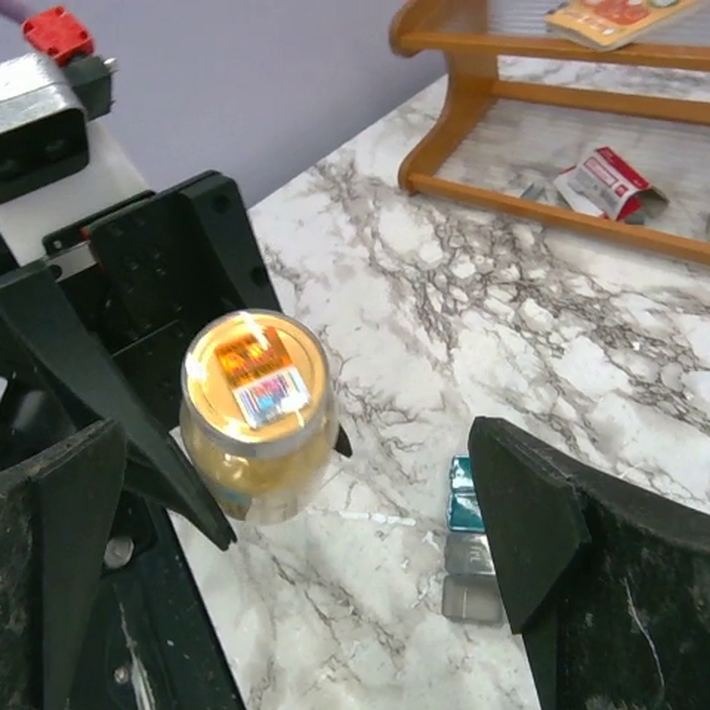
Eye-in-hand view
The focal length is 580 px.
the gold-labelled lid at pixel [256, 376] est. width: 4.1 centimetres.
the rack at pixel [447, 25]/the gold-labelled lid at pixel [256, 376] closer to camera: The gold-labelled lid.
